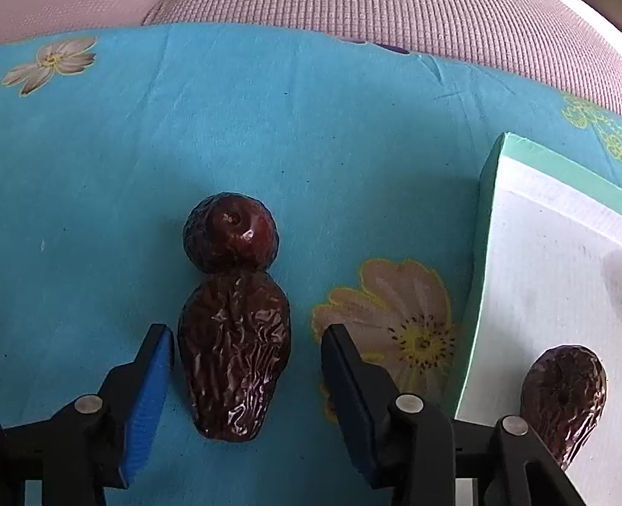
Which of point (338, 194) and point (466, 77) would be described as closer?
point (338, 194)

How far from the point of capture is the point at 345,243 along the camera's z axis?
15.3cm

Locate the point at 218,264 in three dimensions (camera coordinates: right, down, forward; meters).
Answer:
(-0.029, 0.004, 0.116)

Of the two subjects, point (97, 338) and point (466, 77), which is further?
point (466, 77)

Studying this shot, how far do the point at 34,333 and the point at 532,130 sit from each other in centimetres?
29.0

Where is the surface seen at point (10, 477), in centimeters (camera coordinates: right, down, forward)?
(-6.0, 5.0, 4.9)

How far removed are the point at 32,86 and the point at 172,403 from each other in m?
0.246

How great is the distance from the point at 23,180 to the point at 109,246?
0.079 m

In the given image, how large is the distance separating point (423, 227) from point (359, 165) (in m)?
0.043

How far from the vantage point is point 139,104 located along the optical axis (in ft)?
0.612

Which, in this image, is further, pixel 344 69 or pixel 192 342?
pixel 344 69

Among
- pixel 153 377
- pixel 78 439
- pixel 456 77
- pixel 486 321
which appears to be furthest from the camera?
pixel 456 77

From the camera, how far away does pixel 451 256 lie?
0.154m

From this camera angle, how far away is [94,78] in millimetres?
200

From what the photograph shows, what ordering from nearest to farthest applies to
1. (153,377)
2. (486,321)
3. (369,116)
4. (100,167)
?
(153,377) → (486,321) → (100,167) → (369,116)

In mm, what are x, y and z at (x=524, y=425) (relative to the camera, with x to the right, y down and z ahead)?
(54, 41, 73)

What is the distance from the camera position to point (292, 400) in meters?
0.120

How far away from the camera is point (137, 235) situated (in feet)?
0.477

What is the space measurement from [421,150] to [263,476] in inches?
6.37

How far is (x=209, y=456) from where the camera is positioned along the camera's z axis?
0.350ft

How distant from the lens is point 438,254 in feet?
0.505

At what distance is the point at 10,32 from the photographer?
278mm

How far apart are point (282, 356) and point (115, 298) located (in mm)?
71
